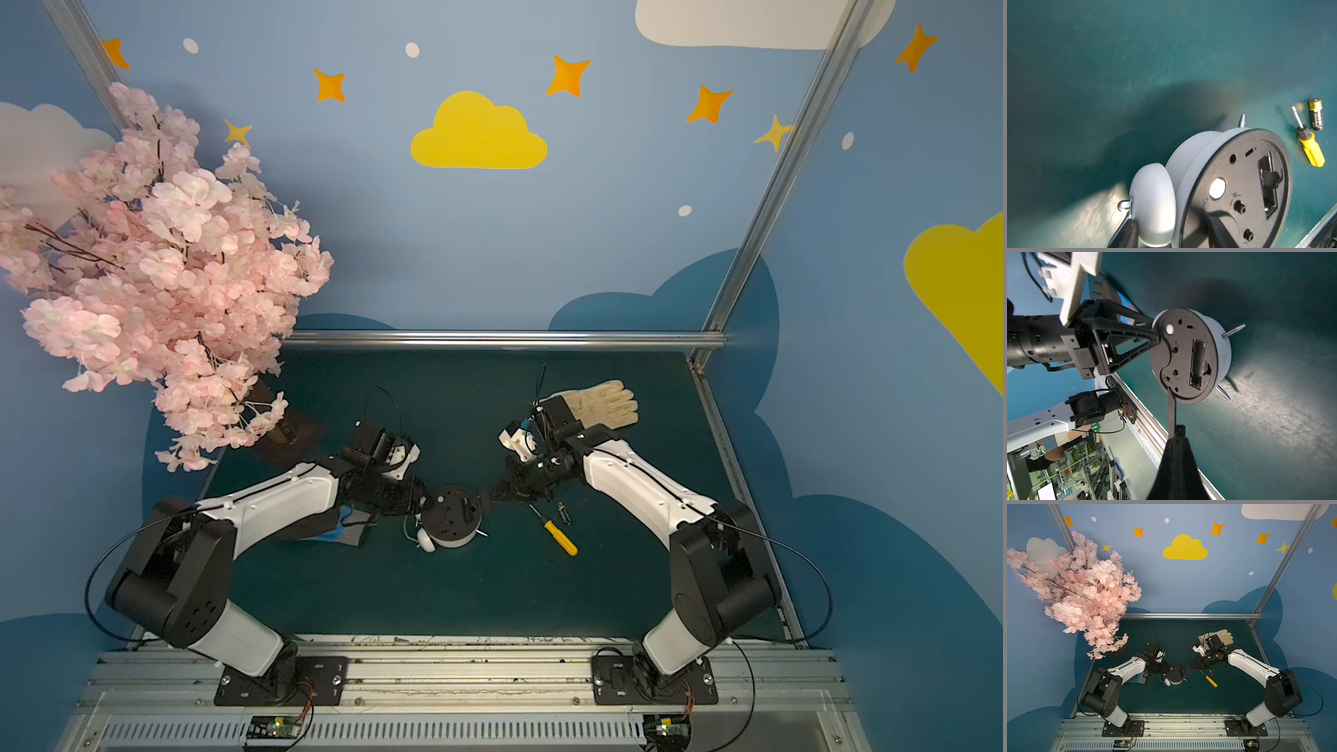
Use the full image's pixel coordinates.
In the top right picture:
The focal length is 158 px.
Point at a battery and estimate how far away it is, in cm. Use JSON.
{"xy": [1316, 114], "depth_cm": 23.7}
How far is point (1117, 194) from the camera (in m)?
0.120
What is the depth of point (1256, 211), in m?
0.117
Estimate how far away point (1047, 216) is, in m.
0.101
